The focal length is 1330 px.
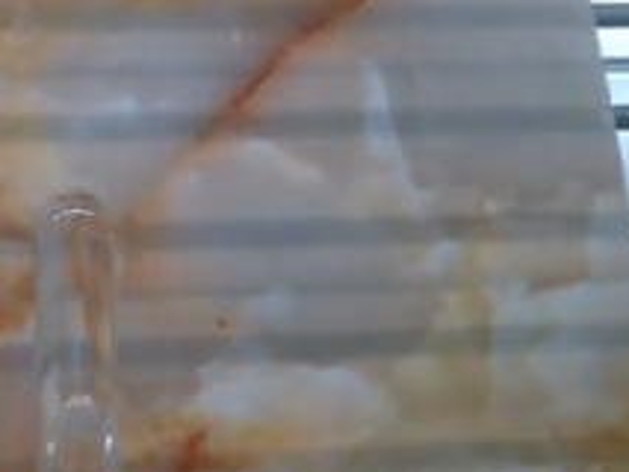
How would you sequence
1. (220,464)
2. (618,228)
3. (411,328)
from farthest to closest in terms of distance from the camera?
(618,228) > (411,328) > (220,464)

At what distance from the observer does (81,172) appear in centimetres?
45.1

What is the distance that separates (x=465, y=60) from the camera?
1.650ft

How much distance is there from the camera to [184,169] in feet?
1.516

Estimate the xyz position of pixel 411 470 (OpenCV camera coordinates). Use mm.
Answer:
(32, 79, 459)

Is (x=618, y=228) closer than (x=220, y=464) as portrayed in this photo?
No

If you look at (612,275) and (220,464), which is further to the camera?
(612,275)

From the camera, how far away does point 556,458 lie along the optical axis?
0.475m

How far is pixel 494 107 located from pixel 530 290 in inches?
2.68

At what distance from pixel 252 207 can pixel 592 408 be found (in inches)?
5.39

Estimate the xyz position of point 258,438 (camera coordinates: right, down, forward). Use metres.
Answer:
(-0.018, 0.068, 0.446)

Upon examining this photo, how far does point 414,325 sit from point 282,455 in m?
0.067

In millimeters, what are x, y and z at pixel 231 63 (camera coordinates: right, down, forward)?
(-29, -61, 477)

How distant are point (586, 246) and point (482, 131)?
2.16 inches

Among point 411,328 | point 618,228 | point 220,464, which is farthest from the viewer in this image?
point 618,228

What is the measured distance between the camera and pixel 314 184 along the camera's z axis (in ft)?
1.557

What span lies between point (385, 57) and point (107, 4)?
0.102 metres

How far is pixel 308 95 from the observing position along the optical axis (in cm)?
48.2

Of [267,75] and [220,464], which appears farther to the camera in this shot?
[267,75]

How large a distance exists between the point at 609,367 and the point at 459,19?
13.6cm

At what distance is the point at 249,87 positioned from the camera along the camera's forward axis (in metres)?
0.477

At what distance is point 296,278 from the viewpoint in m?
0.464

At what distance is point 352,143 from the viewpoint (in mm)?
482
